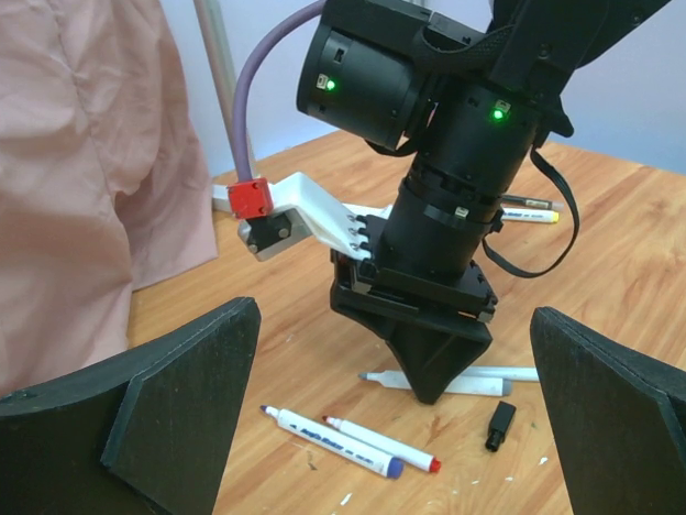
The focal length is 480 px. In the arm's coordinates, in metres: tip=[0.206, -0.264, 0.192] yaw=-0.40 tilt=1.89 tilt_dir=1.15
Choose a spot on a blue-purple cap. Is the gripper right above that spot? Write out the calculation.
Blue-purple cap: pixel (396, 466)
Going straight down, the gripper lands: below the image
Gap right in the image ≈ -0.010 m
Gap up in the image ≈ 0.063 m
Image right, in the arm's axes = (cos(yaw), sin(yaw)) = (cos(-0.40), sin(-0.40)) = (0.921, -0.389)
Image up, in the arm's axes = (-sin(yaw), cos(yaw)) = (0.389, 0.921)
Move = gap right * image right + gap up * image up = -0.010 * (0.921, -0.389) + 0.063 * (0.389, 0.921) = (0.015, 0.062) m
New position = tip + move = (0.206, -0.264) + (0.015, 0.062) = (0.221, -0.202) m
Distance to move = sqrt(0.015^2 + 0.062^2) = 0.064 m
Lined up (within 0.02 m)? 0.064 >= 0.02, so no
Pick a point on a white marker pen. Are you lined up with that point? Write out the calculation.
White marker pen: pixel (474, 385)
Going straight down, the gripper lands: below the image
Gap right in the image ≈ 0.046 m
Gap up in the image ≈ 0.126 m
Image right, in the arm's axes = (cos(yaw), sin(yaw)) = (cos(-0.40), sin(-0.40)) = (0.921, -0.389)
Image up, in the arm's axes = (-sin(yaw), cos(yaw)) = (0.389, 0.921)
Move = gap right * image right + gap up * image up = 0.046 * (0.921, -0.389) + 0.126 * (0.389, 0.921) = (0.091, 0.098) m
New position = tip + move = (0.206, -0.264) + (0.091, 0.098) = (0.297, -0.166) m
Distance to move = sqrt(0.091^2 + 0.098^2) = 0.134 m
Lined up (within 0.02 m)? 0.134 >= 0.02, so no
